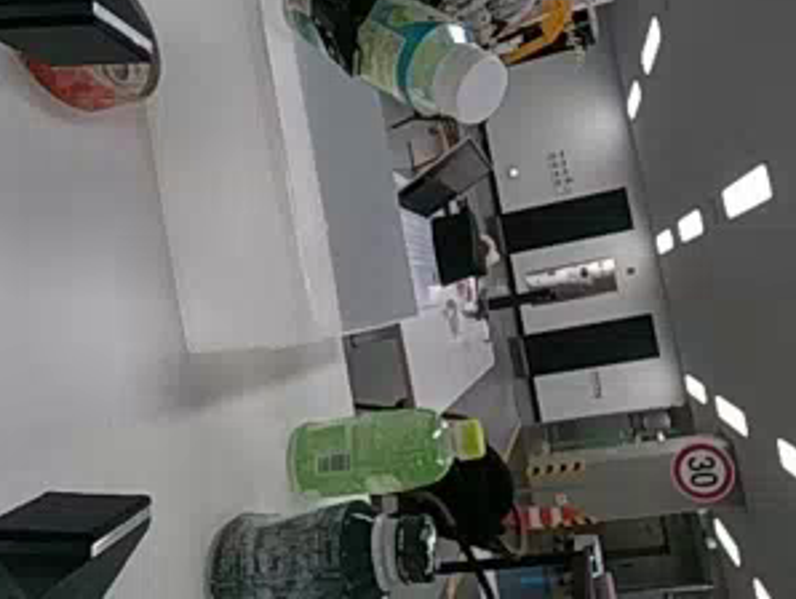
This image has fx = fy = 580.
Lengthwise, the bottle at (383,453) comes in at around sixteen centimetres.
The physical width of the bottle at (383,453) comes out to six centimetres.
